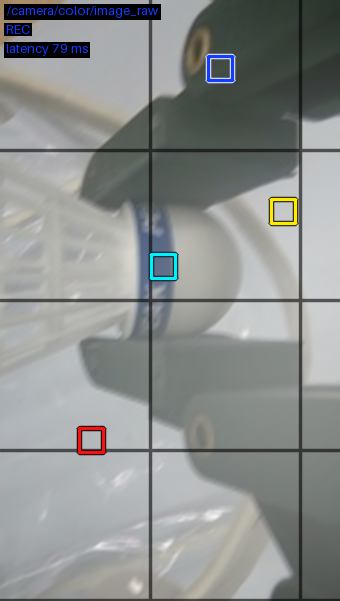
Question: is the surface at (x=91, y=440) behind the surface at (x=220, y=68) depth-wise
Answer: Yes.

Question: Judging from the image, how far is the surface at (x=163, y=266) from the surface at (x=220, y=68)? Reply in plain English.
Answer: The segment joining the surface at (x=163, y=266) and the surface at (x=220, y=68) has a length of 1.4 inches.

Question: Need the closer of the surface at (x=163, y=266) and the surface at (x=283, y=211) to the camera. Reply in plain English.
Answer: Of the surface at (x=283, y=211) and the surface at (x=163, y=266), the one nearer the lens is the surface at (x=163, y=266).

